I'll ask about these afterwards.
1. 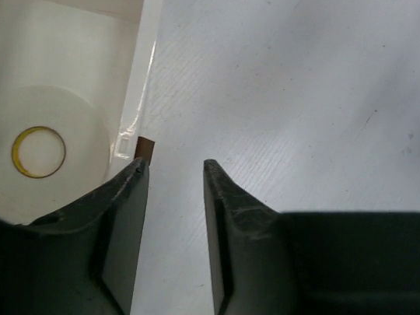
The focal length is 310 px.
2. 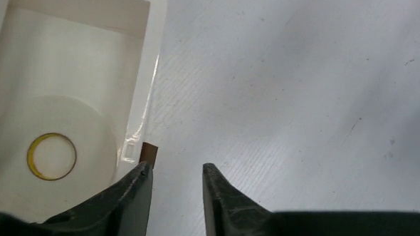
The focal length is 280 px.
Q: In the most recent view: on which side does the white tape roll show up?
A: left
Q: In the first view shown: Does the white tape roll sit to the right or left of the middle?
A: left
